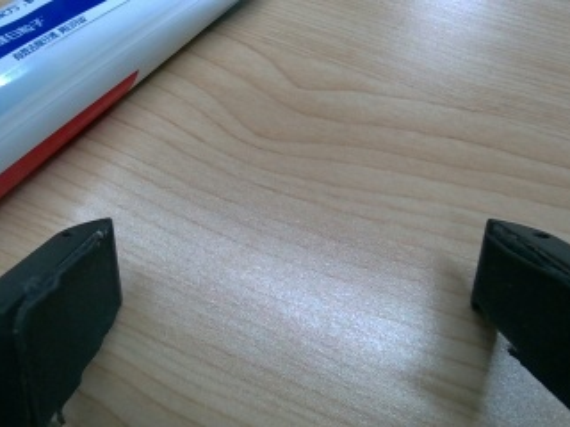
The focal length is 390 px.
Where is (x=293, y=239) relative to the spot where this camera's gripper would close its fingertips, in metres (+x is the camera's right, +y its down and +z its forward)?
(0.000, 0.001, -0.005)

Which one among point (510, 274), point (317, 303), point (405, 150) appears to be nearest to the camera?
point (510, 274)

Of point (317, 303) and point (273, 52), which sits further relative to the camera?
point (273, 52)

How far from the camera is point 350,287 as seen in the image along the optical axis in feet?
0.336

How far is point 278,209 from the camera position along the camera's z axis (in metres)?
0.112

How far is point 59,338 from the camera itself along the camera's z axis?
2.41 inches

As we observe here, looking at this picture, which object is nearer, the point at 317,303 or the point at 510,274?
the point at 510,274

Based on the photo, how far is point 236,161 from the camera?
11.8 centimetres

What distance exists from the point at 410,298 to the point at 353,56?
0.290 feet

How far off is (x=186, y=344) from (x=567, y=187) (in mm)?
118

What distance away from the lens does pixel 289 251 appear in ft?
0.348

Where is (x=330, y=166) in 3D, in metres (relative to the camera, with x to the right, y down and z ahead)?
(0.014, -0.014, 0.119)

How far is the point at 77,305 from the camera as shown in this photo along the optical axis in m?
0.066

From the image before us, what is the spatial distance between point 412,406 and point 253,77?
110mm

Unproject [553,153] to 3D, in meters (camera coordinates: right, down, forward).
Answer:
(0.083, -0.019, 0.125)

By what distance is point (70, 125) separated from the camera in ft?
0.353

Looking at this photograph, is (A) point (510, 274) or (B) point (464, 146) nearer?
(A) point (510, 274)

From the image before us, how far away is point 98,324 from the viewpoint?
0.243 ft

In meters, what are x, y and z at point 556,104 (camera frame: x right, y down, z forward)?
(0.091, -0.037, 0.135)

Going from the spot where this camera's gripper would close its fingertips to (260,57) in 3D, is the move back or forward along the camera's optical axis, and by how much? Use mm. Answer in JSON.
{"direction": "forward", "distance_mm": 26}

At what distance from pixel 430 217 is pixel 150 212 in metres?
0.080

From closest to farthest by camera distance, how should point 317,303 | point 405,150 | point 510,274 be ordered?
point 510,274, point 317,303, point 405,150

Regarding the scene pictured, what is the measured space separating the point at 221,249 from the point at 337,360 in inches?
1.61

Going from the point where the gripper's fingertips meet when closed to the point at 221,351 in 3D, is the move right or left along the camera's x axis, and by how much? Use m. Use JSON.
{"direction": "left", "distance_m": 0.017}

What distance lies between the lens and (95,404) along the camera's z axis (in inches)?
3.40

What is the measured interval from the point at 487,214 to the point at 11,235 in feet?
0.444

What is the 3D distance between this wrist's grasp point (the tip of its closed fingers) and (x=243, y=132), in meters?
0.037
